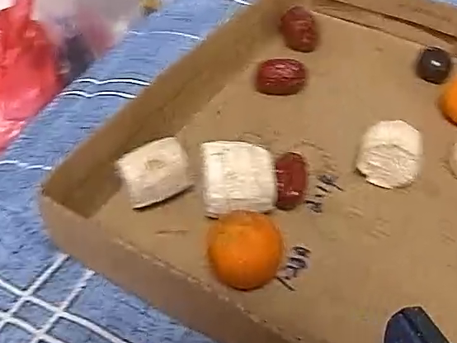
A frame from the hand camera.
Q: If this photo were rotated 180 degrees, which would then sit nearer the bottom edge, the dark brown wrinkled date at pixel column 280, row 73 or the orange at pixel column 243, row 245?
A: the dark brown wrinkled date
Q: If the photo is rotated 90 degrees clockwise, which ends up farther right: the dark round fruit at pixel column 436, row 66 or the orange at pixel column 243, row 245?
A: the dark round fruit
Q: If a robot misplaced the dark round fruit at pixel column 436, row 66 onto the dark brown wrinkled date's location, which direction in the image fixes it, left or right?
A: right
Q: Supposing the image were spun a quarter turn four times, would the dark brown wrinkled date lie to the left or right of the dark round fruit at pixel column 436, row 66?
A: left
